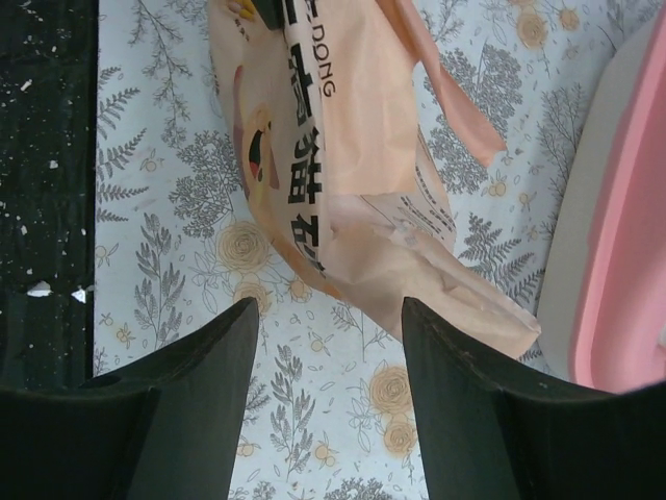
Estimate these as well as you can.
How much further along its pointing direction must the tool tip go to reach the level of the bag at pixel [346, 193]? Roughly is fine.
6 cm
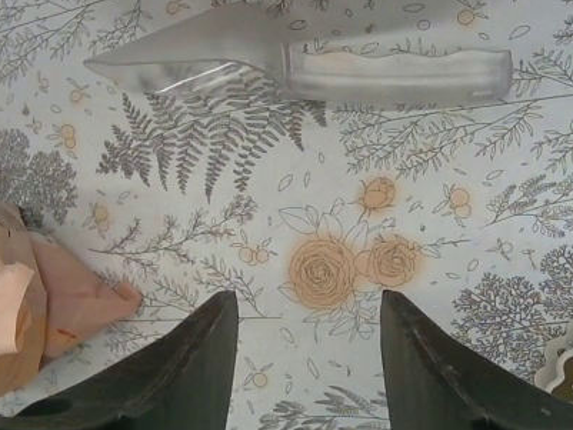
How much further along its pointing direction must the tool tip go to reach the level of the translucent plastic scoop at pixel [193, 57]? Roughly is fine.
16 cm
